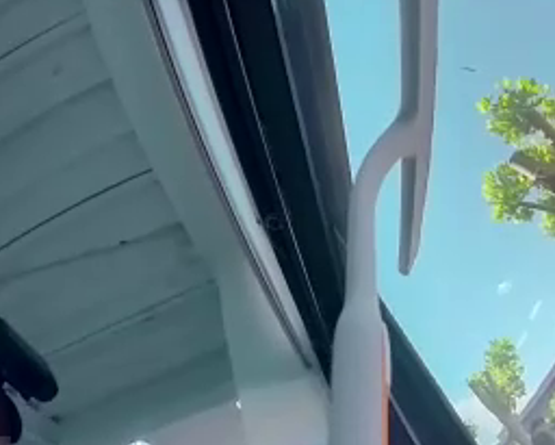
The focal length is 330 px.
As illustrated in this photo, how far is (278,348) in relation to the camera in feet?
2.833

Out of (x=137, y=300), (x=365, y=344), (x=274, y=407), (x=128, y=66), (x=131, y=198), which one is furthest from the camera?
(x=137, y=300)

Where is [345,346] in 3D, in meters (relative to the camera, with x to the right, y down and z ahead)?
(0.020, 0.038, 0.094)

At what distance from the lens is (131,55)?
113.0 centimetres

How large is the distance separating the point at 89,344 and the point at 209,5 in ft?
6.718

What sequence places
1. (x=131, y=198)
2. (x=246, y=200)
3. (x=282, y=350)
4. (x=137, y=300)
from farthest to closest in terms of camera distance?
(x=137, y=300) → (x=131, y=198) → (x=282, y=350) → (x=246, y=200)

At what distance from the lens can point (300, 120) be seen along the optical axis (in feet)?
1.645

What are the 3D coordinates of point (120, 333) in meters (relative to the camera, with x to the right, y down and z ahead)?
(-0.957, 0.612, 1.882)

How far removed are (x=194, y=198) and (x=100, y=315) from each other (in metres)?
0.982

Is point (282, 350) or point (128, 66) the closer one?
point (282, 350)

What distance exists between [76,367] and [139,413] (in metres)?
0.561

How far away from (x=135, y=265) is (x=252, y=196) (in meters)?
1.377

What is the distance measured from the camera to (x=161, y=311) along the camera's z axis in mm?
1876

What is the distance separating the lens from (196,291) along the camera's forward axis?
6.112 feet

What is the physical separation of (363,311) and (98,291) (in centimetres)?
192.7

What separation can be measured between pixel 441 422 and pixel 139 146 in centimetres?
146.8

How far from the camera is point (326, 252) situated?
2.119ft

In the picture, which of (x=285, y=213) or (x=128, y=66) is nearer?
(x=285, y=213)

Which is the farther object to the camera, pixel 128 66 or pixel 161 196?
pixel 161 196

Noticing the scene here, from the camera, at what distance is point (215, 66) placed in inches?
17.18

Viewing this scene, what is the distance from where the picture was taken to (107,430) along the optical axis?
2.122 meters

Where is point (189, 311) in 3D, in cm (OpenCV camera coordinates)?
(-53.0, 50.4, 192.6)

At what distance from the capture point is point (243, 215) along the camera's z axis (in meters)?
0.531
